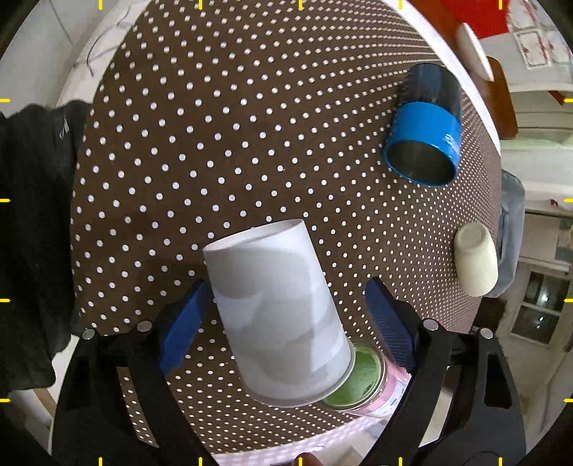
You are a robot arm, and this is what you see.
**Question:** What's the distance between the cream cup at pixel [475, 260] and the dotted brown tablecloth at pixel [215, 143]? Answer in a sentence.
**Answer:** The distance of the cream cup at pixel [475, 260] from the dotted brown tablecloth at pixel [215, 143] is about 33 centimetres.

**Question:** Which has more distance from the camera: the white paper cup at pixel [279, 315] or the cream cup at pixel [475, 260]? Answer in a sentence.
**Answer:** Out of the cream cup at pixel [475, 260] and the white paper cup at pixel [279, 315], the one further from the camera is the cream cup.

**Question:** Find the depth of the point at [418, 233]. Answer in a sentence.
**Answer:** The range from the camera to the point at [418, 233] is 20 centimetres.

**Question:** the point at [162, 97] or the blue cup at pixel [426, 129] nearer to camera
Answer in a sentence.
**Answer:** Of the point at [162, 97] and the blue cup at pixel [426, 129], the camera is closer to the point at [162, 97].

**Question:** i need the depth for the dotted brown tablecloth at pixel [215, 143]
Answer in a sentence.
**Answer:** The range from the camera to the dotted brown tablecloth at pixel [215, 143] is 11 centimetres.

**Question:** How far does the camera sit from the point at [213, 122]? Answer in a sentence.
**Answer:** The point at [213, 122] is at a depth of 11 centimetres.

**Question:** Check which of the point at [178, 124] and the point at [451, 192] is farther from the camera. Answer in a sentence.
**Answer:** Measured from the camera, the farther of the point at [178, 124] and the point at [451, 192] is the point at [451, 192].

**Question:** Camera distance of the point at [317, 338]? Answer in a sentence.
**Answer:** In this image, the depth of the point at [317, 338] is roughly 8 centimetres.

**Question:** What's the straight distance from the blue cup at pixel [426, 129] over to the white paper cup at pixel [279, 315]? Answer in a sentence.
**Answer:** Between the blue cup at pixel [426, 129] and the white paper cup at pixel [279, 315], the distance is 16 centimetres.

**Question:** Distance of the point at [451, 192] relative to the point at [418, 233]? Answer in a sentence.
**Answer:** Measured in 3D, the distance from the point at [418, 233] to the point at [451, 192] is 10 centimetres.

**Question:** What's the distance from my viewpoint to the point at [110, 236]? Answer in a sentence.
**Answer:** From the viewpoint of this photo, the point at [110, 236] is 9 centimetres away.

